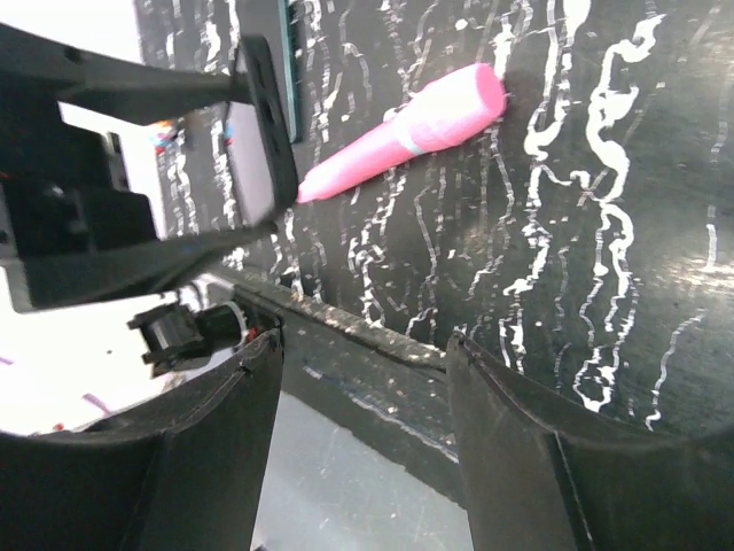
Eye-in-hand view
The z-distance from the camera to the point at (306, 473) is 62.7 centimetres.
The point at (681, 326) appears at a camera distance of 25.8 centimetres.
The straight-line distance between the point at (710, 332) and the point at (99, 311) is 85.2 centimetres.
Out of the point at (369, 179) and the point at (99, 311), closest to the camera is the point at (369, 179).
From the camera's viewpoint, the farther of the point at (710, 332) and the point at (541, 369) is the point at (541, 369).
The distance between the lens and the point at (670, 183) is 24.6 centimetres.
